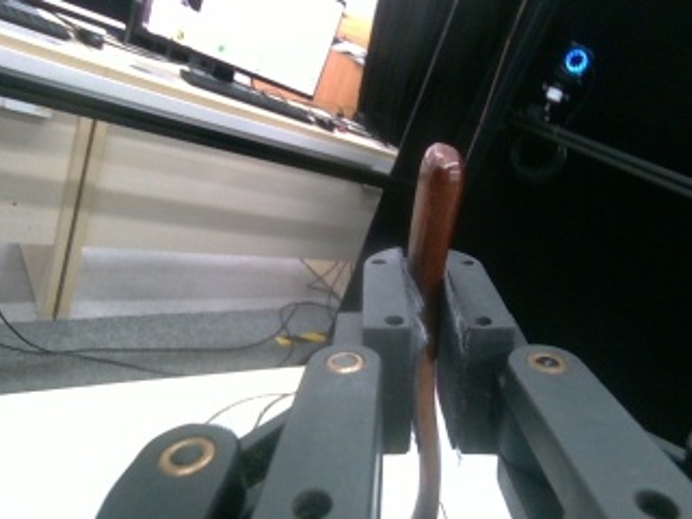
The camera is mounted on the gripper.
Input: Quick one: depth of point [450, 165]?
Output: 3 in
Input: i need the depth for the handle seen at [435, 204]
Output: 3 in
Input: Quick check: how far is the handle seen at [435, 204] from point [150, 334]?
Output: 62 in
